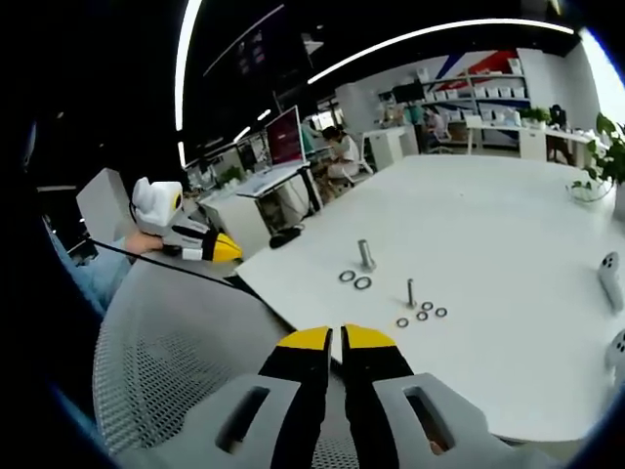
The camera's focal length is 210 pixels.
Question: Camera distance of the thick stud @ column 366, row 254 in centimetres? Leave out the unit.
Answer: 40.0

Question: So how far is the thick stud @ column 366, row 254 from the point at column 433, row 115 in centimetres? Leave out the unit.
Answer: 473.3

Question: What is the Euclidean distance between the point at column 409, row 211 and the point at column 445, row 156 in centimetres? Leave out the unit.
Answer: 69.5

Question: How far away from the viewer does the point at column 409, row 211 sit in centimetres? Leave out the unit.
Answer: 58.0

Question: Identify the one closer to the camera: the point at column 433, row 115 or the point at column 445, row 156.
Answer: point at column 445, row 156

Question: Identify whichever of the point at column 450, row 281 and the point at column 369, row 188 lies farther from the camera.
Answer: point at column 369, row 188

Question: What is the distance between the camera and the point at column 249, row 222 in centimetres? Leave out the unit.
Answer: 242.2

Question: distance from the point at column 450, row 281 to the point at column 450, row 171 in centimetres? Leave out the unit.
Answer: 66.2

